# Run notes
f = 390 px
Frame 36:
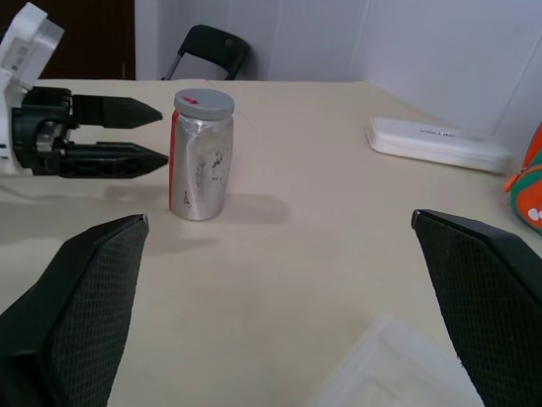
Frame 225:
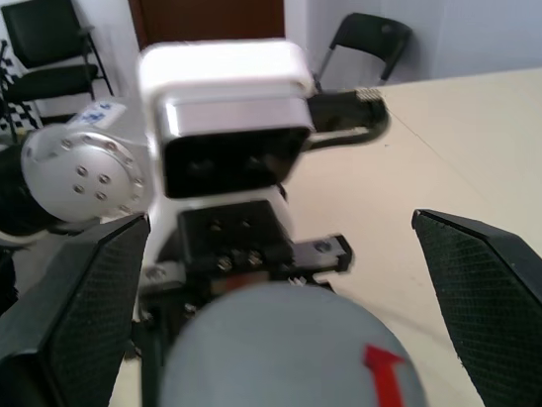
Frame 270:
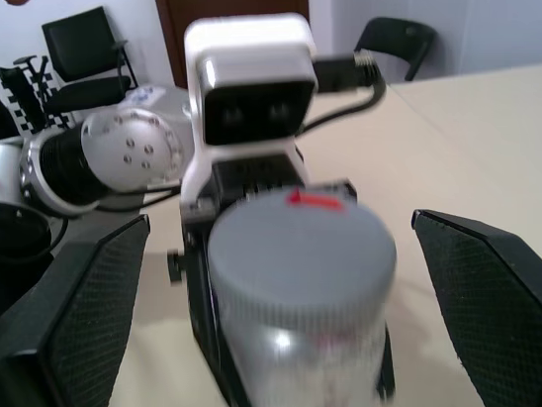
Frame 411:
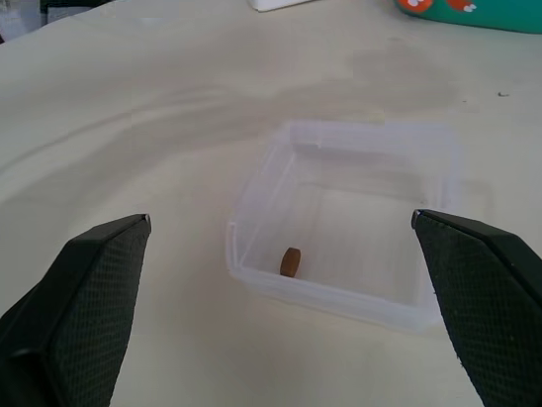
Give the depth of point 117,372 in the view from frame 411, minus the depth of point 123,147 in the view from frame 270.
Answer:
-0.150 meters
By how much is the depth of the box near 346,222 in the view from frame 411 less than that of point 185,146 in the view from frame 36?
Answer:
0.061 meters
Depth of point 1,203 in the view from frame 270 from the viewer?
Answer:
0.255 meters
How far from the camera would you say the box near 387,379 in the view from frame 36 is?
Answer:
0.243 meters
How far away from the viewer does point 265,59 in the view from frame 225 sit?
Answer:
0.103 meters
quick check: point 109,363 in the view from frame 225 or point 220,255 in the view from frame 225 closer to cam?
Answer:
point 109,363 in the view from frame 225
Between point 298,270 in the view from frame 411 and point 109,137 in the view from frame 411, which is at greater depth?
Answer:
point 109,137 in the view from frame 411
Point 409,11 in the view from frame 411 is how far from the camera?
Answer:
0.420 meters
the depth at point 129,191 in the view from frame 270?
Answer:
0.258 meters
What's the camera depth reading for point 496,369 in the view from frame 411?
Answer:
0.073 meters
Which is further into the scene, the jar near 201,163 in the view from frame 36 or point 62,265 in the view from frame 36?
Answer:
the jar near 201,163 in the view from frame 36
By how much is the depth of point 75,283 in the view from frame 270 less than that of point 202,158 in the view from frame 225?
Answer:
0.044 meters
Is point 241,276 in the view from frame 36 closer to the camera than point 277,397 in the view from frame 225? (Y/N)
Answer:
N
